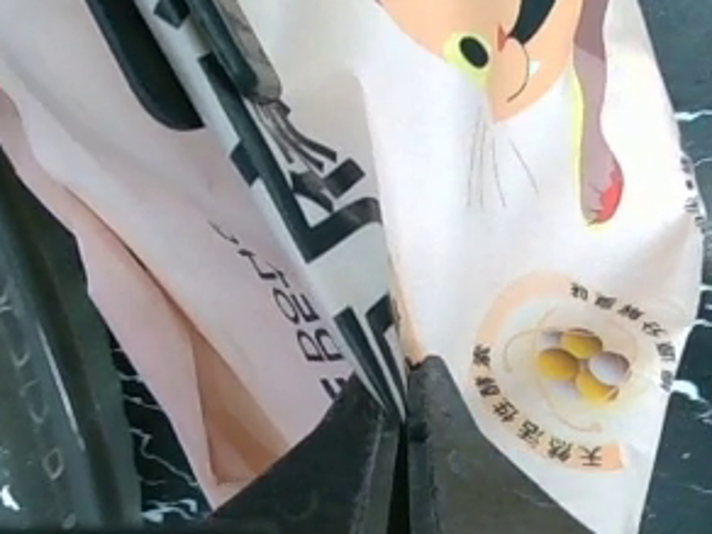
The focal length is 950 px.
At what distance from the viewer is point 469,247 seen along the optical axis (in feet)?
0.51

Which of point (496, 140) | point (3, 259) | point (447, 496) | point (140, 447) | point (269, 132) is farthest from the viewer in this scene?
point (140, 447)

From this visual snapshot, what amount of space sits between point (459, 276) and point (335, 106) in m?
0.04

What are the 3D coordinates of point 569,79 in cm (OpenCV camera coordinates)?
(4.0, -3.5, 17.7)

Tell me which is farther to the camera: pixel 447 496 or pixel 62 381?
pixel 62 381

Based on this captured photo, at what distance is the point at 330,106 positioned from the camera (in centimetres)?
13.7

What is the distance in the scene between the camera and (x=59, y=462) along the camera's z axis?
0.24 m

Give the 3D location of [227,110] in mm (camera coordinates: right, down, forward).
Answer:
(-17, -21, 129)

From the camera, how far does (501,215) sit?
16.5 cm

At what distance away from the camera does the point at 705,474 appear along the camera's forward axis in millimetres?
300

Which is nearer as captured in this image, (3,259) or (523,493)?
(523,493)

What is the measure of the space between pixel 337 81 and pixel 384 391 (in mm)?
45

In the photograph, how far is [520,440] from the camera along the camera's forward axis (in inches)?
6.09

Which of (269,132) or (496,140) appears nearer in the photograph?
(269,132)

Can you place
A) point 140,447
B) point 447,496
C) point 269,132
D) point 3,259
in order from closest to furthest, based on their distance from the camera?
1. point 447,496
2. point 269,132
3. point 3,259
4. point 140,447

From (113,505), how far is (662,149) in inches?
6.52

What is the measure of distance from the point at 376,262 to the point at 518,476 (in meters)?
0.05

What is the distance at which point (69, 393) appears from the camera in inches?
9.40

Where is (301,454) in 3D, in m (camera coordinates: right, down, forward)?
(-0.006, 0.020, 0.102)

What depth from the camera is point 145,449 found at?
1.057 feet

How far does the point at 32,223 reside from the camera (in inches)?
9.40

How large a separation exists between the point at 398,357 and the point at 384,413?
0.072 ft

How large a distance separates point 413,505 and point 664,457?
0.23 metres
